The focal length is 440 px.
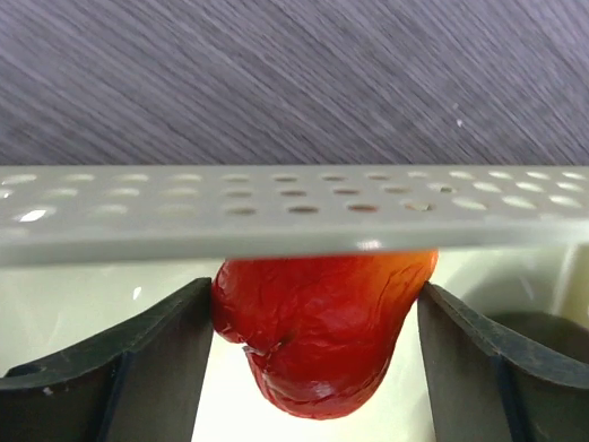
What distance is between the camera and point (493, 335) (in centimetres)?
9.3

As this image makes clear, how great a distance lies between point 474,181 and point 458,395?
0.067 metres

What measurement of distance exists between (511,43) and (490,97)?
1.9 centimetres

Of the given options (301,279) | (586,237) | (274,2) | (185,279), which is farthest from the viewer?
(185,279)

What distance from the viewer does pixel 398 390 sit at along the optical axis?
0.660ft

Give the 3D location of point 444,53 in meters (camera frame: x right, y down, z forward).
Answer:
(0.052, -0.057, 0.151)

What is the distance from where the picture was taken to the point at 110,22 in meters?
0.136

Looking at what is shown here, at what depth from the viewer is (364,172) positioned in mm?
149

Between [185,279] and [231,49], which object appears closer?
[231,49]

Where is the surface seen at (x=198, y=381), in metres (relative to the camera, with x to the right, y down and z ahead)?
(-0.028, 0.048, 0.131)

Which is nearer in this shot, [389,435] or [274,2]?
[274,2]

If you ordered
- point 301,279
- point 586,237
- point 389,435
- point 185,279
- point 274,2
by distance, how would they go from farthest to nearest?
1. point 389,435
2. point 185,279
3. point 274,2
4. point 301,279
5. point 586,237

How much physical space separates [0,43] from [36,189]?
0.048 metres

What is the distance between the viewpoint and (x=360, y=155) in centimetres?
16.0

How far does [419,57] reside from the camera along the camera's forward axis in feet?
0.493

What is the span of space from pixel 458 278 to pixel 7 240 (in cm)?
15.8

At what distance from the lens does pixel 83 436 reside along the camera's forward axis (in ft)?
0.225

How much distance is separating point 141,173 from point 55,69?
0.039m

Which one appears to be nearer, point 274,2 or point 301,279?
point 301,279

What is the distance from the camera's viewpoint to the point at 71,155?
0.484ft

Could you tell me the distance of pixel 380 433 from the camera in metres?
0.210

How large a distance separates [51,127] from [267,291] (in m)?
0.087

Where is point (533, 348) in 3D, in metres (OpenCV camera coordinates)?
(0.048, 0.026, 0.085)
